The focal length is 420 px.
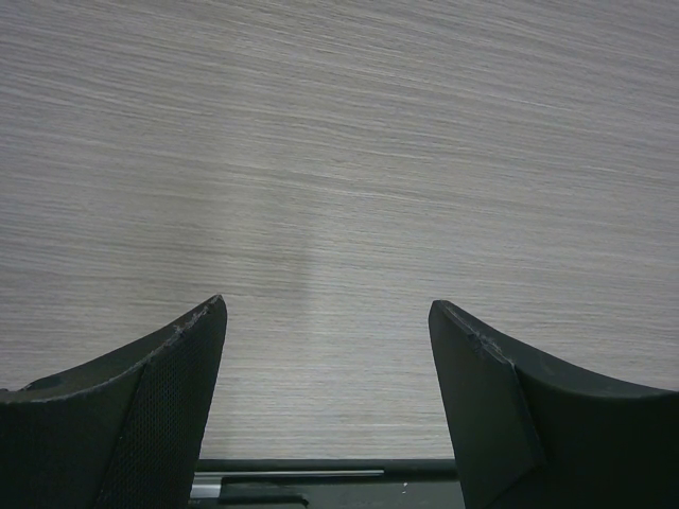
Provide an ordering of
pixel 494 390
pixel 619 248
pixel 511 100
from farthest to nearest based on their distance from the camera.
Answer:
1. pixel 619 248
2. pixel 511 100
3. pixel 494 390

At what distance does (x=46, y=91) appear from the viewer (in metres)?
0.297

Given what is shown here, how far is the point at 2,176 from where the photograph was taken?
0.291 m

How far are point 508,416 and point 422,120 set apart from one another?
318mm

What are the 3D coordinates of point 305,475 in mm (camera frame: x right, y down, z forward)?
(-29, 179, 338)

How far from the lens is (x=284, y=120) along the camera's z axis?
33.5 cm

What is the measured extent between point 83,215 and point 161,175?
6.3 cm

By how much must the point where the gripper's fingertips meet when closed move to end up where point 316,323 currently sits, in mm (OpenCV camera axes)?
(-16, 37, 191)

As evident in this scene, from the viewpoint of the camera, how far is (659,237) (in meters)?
0.419

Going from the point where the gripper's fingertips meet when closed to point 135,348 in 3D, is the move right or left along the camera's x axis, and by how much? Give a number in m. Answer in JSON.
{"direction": "left", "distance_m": 0.045}

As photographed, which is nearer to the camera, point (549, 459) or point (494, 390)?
point (549, 459)

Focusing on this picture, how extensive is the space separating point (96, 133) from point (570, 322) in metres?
0.438

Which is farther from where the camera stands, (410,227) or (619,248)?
(619,248)

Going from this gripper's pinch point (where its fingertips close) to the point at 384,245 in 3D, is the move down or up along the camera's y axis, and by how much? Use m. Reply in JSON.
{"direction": "up", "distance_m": 0.028}

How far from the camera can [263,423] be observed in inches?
13.02

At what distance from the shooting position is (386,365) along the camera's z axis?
0.353 m

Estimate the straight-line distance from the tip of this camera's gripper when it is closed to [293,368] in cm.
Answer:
20.3

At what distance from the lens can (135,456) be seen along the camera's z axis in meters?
0.080

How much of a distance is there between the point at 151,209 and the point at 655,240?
47.4 centimetres

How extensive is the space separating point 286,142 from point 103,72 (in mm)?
143

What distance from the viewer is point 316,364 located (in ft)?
1.116

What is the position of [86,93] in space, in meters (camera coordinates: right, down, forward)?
(-0.187, -0.120, 0.303)

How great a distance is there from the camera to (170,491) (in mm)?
97

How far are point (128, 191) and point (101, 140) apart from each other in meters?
0.042

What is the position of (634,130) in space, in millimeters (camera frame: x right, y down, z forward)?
(295, -126, 413)

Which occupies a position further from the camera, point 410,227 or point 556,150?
point 556,150

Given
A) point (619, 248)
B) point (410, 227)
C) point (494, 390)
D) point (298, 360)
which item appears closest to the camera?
point (494, 390)
